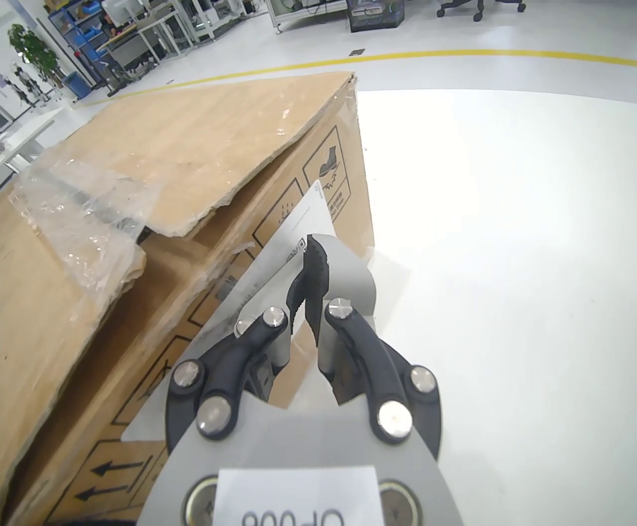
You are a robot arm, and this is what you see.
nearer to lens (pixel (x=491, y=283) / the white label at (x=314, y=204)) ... the white label at (x=314, y=204)
